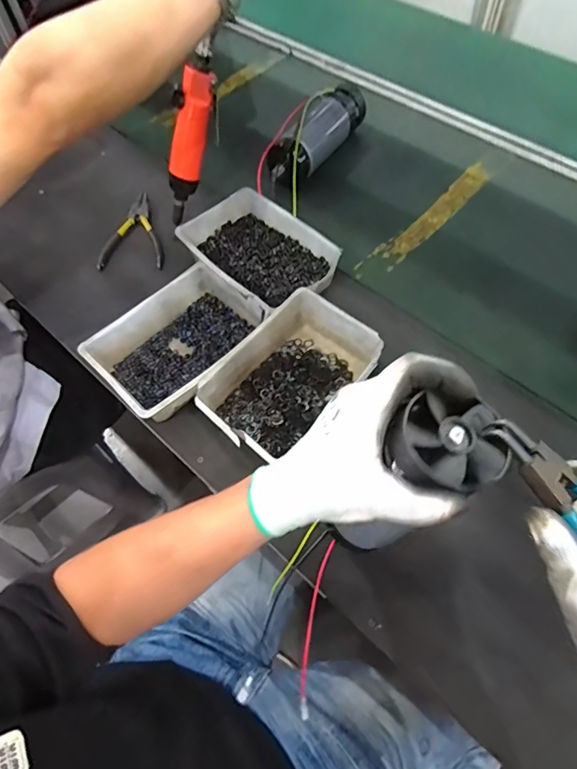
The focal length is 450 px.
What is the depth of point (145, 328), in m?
0.546
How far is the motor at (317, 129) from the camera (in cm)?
75.3
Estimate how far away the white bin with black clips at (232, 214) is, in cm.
63.4
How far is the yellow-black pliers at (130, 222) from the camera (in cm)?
68.7
